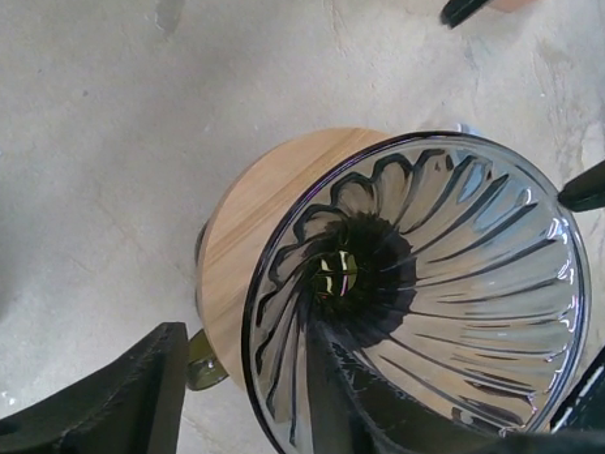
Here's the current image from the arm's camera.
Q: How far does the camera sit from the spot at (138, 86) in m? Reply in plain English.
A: Maybe 0.260 metres.
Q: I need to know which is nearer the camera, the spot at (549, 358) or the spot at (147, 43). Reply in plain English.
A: That's the spot at (549, 358).
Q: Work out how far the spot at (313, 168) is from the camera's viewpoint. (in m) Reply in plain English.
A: 0.196 metres from the camera.
